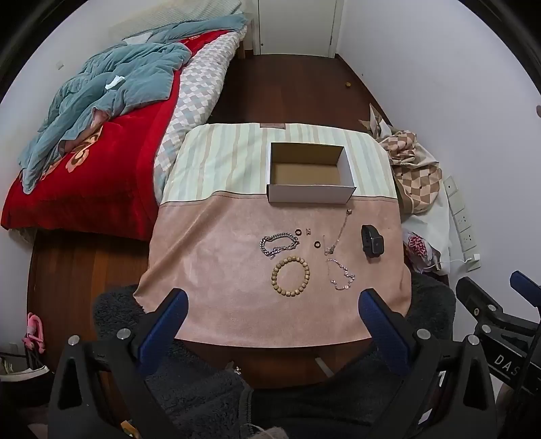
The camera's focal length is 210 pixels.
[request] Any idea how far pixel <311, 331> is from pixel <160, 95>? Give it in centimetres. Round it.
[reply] The distance is about 84 cm.
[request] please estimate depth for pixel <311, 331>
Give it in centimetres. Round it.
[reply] I'd say 35 cm.
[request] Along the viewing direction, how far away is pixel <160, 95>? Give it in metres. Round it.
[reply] It's roughly 0.55 m from the lens.
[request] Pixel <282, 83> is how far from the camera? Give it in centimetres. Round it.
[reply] 142 cm or so.
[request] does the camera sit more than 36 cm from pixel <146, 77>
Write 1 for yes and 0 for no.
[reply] 1
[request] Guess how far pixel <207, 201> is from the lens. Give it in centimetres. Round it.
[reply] The depth is 44 cm.
